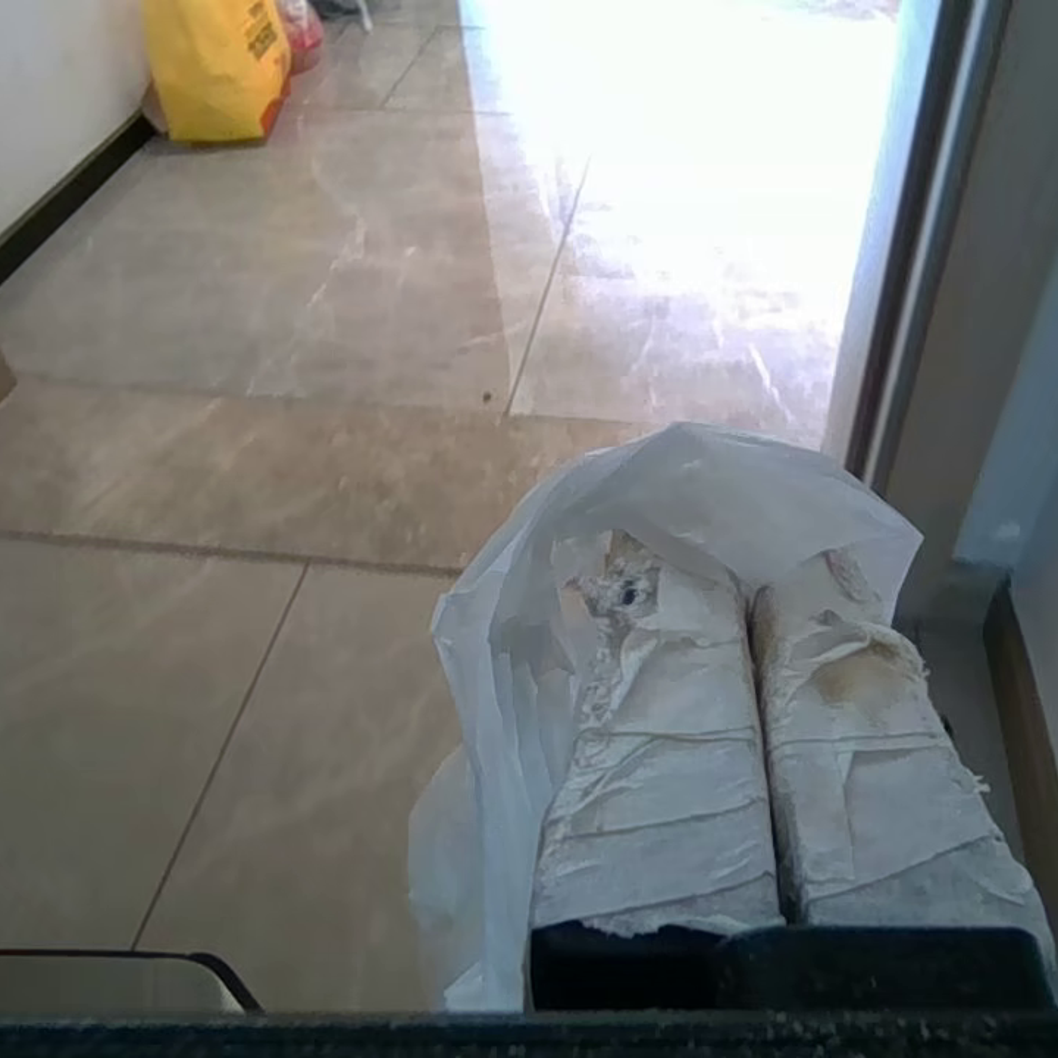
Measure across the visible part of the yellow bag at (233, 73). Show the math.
Physical size ≈ 23.3 cm
Edge pixels: (150, 73), (291, 73)
Apparent size = 291 − 150 = 141 px
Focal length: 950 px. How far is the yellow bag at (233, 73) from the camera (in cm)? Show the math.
Distance = focal length × physical size ÷ apparent size = 950 × 23.3 ÷ 141 = 157.0 cm
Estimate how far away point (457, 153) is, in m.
1.618
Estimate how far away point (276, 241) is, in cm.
142.1
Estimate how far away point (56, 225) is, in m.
1.447
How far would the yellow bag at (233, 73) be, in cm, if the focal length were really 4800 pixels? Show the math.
Distance = focal length × physical size ÷ apparent size = 4800 × 23.3 ÷ 141 = 793.2 cm
